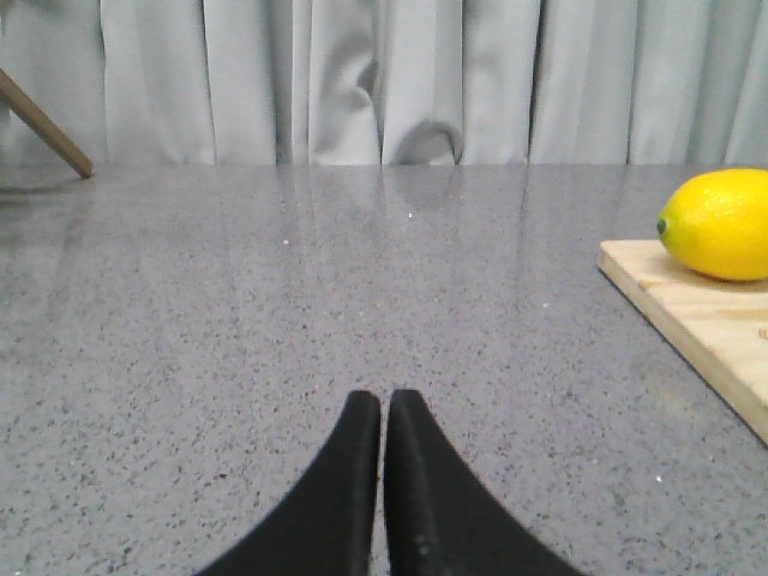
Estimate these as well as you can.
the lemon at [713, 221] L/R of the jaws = right
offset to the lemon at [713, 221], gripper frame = right by 184 mm, down by 22 mm and forward by 217 mm
